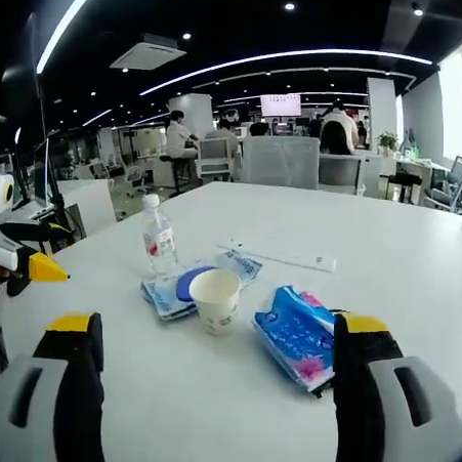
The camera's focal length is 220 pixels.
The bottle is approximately 6 centimeters in width.
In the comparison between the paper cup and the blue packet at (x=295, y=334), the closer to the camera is the blue packet.
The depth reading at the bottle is 41 centimeters.
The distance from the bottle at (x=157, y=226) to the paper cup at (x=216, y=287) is 17 centimeters.
